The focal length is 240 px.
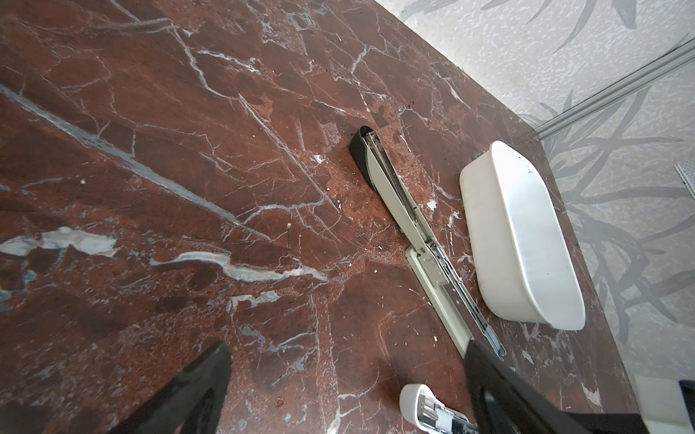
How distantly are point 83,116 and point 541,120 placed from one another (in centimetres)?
102.1

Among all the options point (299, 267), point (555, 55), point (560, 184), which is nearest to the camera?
point (299, 267)

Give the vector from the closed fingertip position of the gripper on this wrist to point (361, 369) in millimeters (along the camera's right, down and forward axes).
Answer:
(13, 71, 114)

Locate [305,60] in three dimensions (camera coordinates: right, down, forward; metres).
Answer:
(-0.050, -0.174, 0.294)

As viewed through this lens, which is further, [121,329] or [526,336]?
[526,336]

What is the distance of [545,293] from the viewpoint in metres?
0.376

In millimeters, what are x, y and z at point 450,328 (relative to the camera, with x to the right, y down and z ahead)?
(116, 118, 273)

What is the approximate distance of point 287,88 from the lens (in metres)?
0.265

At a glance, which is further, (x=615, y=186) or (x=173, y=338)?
(x=615, y=186)

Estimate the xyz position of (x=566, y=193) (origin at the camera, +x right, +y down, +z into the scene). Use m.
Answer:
(0.653, -0.062, 0.723)

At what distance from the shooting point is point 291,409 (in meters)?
0.171

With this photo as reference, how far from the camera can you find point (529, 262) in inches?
15.44

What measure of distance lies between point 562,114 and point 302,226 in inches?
36.28

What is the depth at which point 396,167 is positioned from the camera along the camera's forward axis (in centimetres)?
32.2

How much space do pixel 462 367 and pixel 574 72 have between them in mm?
775

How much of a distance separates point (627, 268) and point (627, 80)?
0.456 metres

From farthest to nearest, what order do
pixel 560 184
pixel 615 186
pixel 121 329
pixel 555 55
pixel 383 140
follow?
pixel 560 184 > pixel 615 186 > pixel 555 55 > pixel 383 140 > pixel 121 329

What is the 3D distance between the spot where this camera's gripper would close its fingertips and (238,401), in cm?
11.1

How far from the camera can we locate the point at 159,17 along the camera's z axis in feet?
0.696

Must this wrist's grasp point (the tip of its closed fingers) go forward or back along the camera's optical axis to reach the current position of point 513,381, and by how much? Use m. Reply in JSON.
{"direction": "back", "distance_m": 0.024}

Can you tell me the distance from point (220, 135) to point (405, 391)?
9.91 inches

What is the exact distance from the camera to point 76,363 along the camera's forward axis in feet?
0.416

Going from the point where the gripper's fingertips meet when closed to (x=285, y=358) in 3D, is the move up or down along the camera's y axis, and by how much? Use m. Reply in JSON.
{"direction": "down", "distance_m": 0.047}

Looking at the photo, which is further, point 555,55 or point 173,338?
point 555,55

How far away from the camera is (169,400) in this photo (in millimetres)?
66

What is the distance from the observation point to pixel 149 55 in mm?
197

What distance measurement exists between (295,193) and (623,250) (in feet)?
2.741
